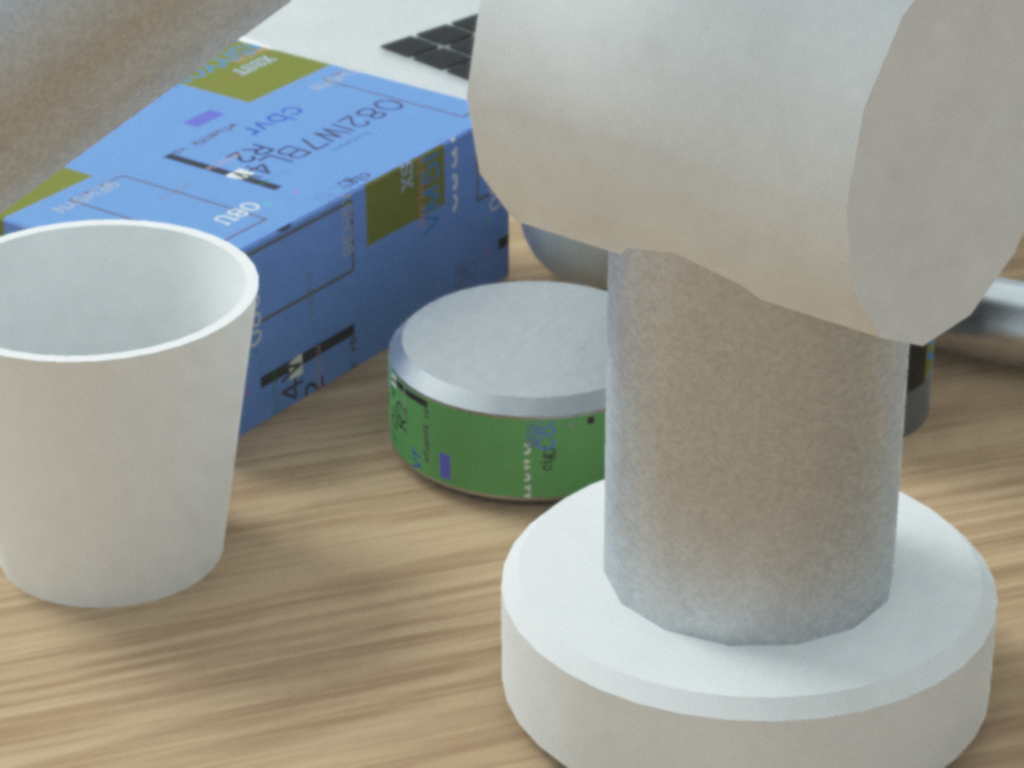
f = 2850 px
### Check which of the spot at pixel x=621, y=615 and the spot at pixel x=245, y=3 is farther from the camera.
the spot at pixel x=621, y=615

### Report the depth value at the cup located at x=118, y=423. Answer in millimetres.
approx. 732 mm

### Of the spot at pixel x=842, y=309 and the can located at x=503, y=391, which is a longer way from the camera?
the can located at x=503, y=391

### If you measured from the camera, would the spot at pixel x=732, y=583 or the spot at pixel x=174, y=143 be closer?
the spot at pixel x=732, y=583

